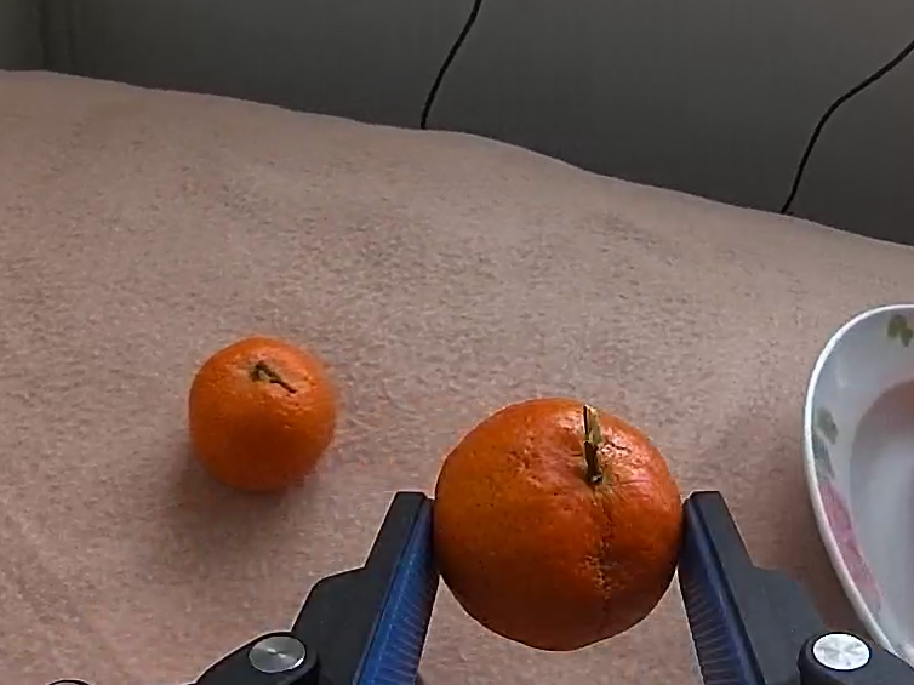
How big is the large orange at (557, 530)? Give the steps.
Real size ≈ 4.0 cm
Opposite edges: (557, 399), (557, 650)
Apparent size = 650 - 399 = 251 px
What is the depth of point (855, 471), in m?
0.216
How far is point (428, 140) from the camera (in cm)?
28.6
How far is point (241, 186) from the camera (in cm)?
23.9
